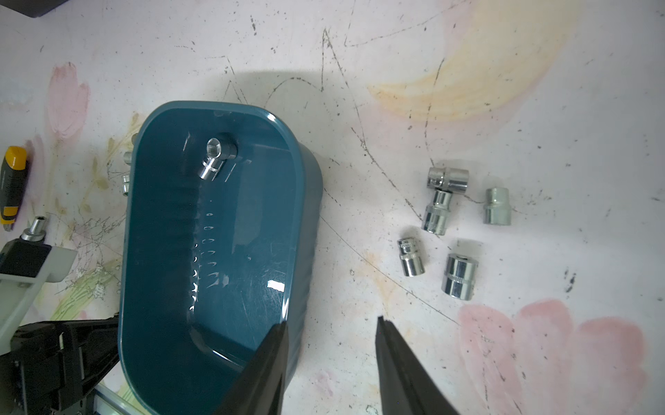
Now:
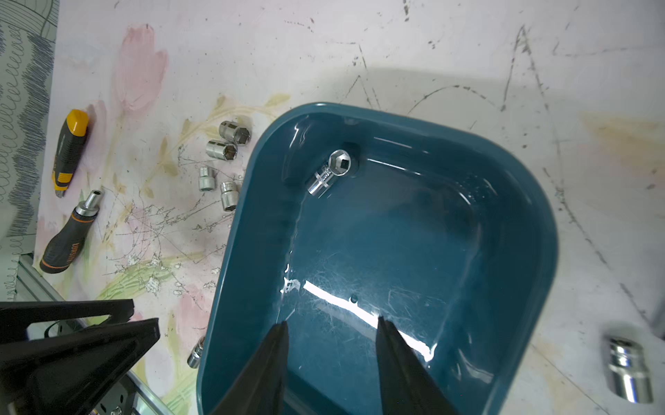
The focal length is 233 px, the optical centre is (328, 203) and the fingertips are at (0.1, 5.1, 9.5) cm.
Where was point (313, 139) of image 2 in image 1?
[194, 134]
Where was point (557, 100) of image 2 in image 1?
[351, 77]
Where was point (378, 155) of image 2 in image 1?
[251, 139]
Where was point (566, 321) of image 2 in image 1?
[381, 235]
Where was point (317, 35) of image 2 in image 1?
[198, 54]
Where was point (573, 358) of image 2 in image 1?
[388, 261]
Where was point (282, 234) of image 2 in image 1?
[186, 216]
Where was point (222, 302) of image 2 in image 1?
[129, 272]
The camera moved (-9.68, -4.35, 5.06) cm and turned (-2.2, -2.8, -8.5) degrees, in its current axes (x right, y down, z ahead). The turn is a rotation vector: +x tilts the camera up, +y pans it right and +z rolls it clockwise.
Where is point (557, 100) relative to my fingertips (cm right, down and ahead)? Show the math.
In image 1: (351, 77)
Lens distortion: small
With the camera's turn undone = (351, 77) rotated by (2.2, 2.8, 8.5) degrees = (383, 70)
Parallax in x = 383 - 557 = -174 px
Pixels from centre = 383 - 328 = 55 px
Depth = (focal length × move right - pixels from centre × move ahead) / parallax = (233 × (-9.68) - 55 × 5.06) / (-174) = (-2255.44 - 278.3) / (-174) = -2533.74 / (-174) = 14.6 cm
Right of the camera ≈ 14.4 cm
Down from the camera ≈ -6.0 cm
Offset = (right, down, depth) - fingertips = (14.4, -6.0, 14.6) - (0.1, 5.1, 9.5) = (14.3, -11.1, 5.1) cm
Is that point where the fingertips would close? no
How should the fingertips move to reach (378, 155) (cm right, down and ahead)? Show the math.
In image 1: (251, 139)
Lens distortion: small
With the camera's turn undone = (251, 139) rotated by (2.2, 2.8, 8.5) degrees = (273, 120)
Parallax in x = 273 - 378 = -105 px
Pixels from centre = 273 - 328 = -55 px
Depth = (focal length × move right - pixels from centre × move ahead) / parallax = (233 × (-9.68) - (-55) × 5.06) / (-105) = (-2255.44 - (-278.3)) / (-105) = -1977.14 / (-105) = 18.8 cm
Right of the camera ≈ 4.0 cm
Down from the camera ≈ -3.6 cm
Offset = (right, down, depth) - fingertips = (4.0, -3.6, 18.8) - (0.1, 5.1, 9.5) = (3.9, -8.7, 9.3) cm
Is that point where the fingertips would close? no
